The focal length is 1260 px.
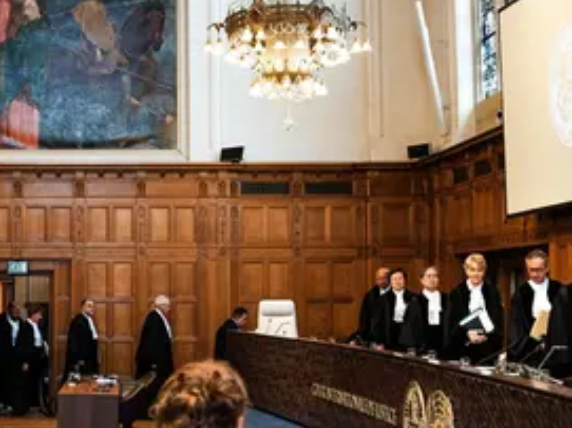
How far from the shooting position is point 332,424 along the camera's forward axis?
473 inches

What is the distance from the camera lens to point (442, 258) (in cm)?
1754

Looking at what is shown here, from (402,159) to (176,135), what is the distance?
10.4 feet

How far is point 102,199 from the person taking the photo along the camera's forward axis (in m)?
17.8

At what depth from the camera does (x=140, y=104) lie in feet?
58.7

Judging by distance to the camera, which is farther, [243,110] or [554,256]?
[243,110]

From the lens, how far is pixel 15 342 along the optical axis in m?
15.8

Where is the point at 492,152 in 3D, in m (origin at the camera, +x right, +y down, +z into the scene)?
(2.31, -0.71, 14.93)

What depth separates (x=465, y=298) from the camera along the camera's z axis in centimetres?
1168

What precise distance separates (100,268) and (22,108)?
8.39 ft

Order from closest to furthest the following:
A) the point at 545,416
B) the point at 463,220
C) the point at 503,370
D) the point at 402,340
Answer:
the point at 545,416, the point at 503,370, the point at 402,340, the point at 463,220

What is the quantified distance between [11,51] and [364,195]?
541cm

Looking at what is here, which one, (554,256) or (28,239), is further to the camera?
(28,239)

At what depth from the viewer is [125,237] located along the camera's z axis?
17803mm

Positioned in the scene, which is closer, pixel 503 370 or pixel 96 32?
pixel 503 370

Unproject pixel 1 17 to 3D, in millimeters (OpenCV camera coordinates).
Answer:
(-4070, -2826, 17645)

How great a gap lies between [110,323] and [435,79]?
220 inches

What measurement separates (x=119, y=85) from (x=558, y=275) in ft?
24.7

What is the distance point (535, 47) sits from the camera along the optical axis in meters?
12.3

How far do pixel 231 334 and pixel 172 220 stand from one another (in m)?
2.25

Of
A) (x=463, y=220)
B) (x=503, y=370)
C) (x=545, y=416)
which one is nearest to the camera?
(x=545, y=416)

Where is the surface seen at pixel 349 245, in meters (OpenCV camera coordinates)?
(0.86, 0.44, 18.17)

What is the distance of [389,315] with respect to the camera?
519 inches
